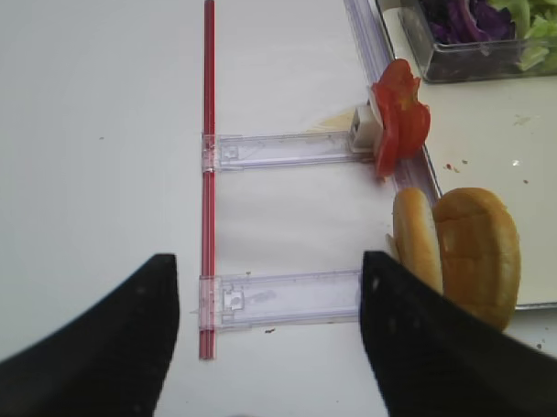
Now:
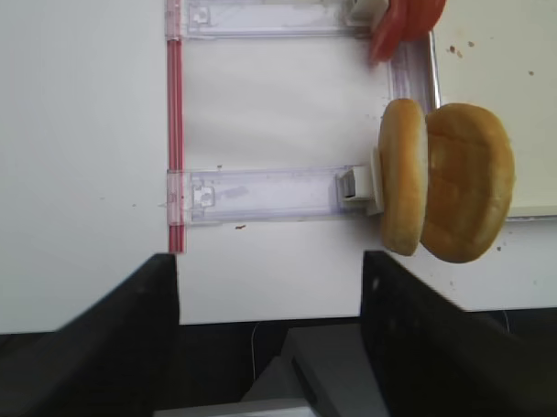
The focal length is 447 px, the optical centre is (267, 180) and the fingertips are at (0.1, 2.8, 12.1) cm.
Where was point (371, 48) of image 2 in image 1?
[375, 167]
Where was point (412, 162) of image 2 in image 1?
[421, 229]
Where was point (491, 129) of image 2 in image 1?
[486, 198]
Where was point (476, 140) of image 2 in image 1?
[476, 210]
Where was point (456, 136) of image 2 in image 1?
[459, 214]
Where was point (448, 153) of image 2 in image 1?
[456, 232]
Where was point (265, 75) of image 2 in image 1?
[286, 194]
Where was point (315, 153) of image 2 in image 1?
[334, 257]
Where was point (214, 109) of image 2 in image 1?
[243, 224]
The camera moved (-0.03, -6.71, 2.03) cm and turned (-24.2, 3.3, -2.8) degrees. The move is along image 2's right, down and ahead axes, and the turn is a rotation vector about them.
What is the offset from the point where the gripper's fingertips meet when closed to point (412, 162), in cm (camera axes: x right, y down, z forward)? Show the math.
In image 1: (421, 229)
Lens distortion: small
Without the rotation = (421, 229) rotated by (24.2, -3.3, 2.8) degrees = (400, 43)
Disparity in y = 43 − 162 = -119 px
Pixels from centre = 43 − 180 = -137 px
Depth = (focal length × move down − pixels from centre × move ahead) / disparity = (447 × (-6.71) − (-137) × 2.03) / (-119) = (-2999.37 − (-278.11)) / (-119) = -2721.26 / (-119) = 22.9 cm
Right of the camera = (x − centre x) × depth / focal length = (412 − 267) × 22.9 / 447 = 7.4 cm
Down from the camera = (y − centre y) × depth / focal length = (162 − 180) × 22.9 / 447 = -0.9 cm
From the fingertips = (right, down, depth) − fingertips = (7.4, -0.9, 22.9) − (0.1, 2.8, 12.1) = (7.3, -3.7, 10.8) cm
If I closed now, would that point be between the fingertips? no
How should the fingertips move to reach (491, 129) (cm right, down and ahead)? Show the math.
In image 1: (486, 198)
Lens distortion: small
Without the rotation = (486, 198) rotated by (24.2, -3.3, 2.8) degrees = (472, 14)
Disparity in y = 14 − 129 = -115 px
Pixels from centre = 14 − 180 = -166 px
Depth = (focal length × move down − pixels from centre × move ahead) / disparity = (447 × (-6.71) − (-166) × 2.03) / (-115) = (-2999.37 − (-336.98)) / (-115) = -2662.39 / (-115) = 23.2 cm
Right of the camera ≈ 11.4 cm
Down from the camera ≈ -2.6 cm
From the fingertips = (right, down, depth) − fingertips = (11.4, -2.6, 23.2) − (0.1, 2.8, 12.1) = (11.3, -5.4, 11.1) cm
If I closed now, would that point be between the fingertips? no
